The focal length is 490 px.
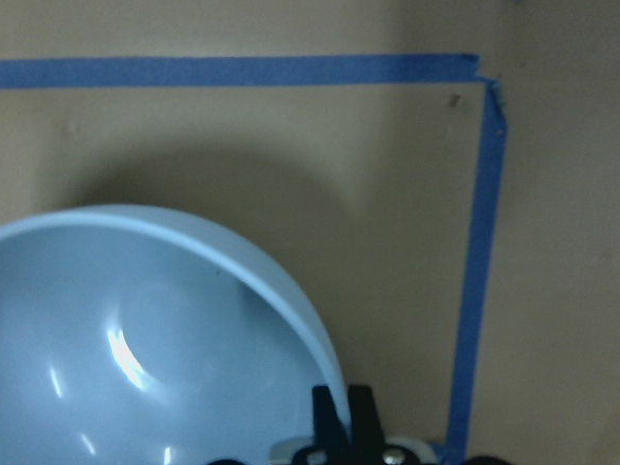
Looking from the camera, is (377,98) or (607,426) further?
(607,426)

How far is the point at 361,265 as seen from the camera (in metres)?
0.196

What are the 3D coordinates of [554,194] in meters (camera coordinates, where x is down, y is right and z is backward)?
(-0.015, 0.094, -0.187)

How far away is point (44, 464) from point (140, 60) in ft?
0.500

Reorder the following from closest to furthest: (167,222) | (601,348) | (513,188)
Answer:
(167,222) → (513,188) → (601,348)

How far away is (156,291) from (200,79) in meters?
0.082

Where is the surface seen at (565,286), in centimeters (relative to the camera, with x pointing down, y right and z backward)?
(2.2, 10.4, -19.8)

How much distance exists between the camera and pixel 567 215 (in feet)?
0.622

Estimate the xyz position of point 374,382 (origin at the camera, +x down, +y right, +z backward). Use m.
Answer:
(0.066, 0.028, -0.212)

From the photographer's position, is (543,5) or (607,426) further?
(607,426)

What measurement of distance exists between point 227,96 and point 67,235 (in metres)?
0.073

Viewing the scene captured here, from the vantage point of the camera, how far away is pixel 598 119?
179 millimetres

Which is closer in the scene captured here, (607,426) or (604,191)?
(604,191)

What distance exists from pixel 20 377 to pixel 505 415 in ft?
0.655

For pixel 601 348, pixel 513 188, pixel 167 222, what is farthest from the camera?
pixel 601 348

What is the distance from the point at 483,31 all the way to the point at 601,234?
92 mm

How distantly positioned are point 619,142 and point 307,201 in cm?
11.9

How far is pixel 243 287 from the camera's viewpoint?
0.610 feet

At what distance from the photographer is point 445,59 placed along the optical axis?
17.3 cm

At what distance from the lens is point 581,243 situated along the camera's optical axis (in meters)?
0.193

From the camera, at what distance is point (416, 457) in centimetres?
11.4

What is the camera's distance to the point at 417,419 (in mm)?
218

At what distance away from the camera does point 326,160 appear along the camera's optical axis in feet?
0.601
